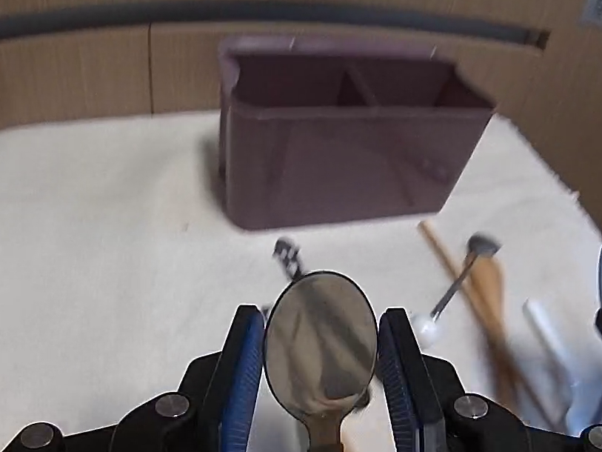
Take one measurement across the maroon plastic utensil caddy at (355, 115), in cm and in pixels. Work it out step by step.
Real size ≈ 13.5 cm
Opposite edges: (355, 40), (357, 219)
Size in the image = sqrt((357 - 355)^2 + (219 - 40)^2) = 179 px
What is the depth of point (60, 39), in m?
0.347
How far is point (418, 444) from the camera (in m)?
0.068
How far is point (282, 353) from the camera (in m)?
0.125
